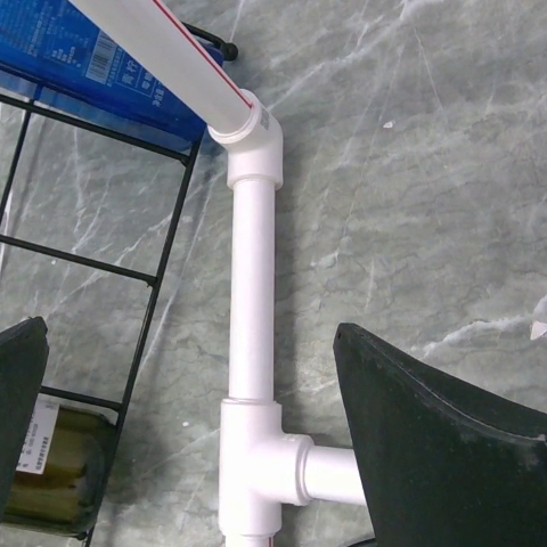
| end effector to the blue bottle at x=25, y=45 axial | 0.189 m |
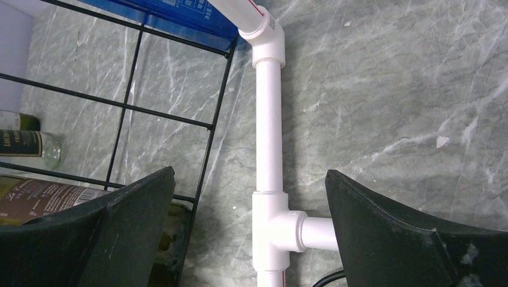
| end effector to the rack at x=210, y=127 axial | 0.122 m |
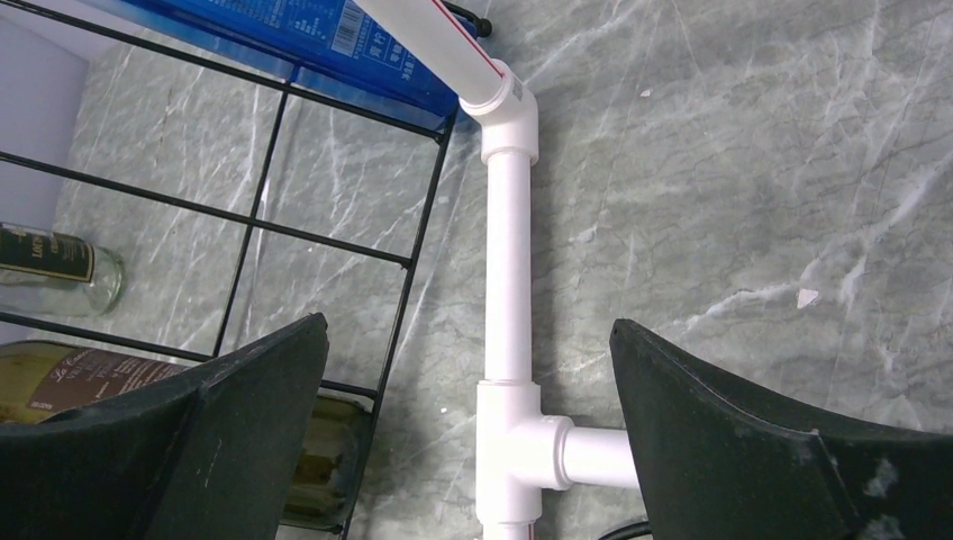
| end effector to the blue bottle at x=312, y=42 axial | 0.186 m |
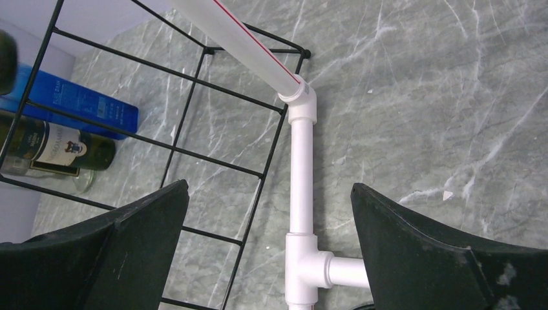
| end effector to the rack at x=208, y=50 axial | 0.364 m |
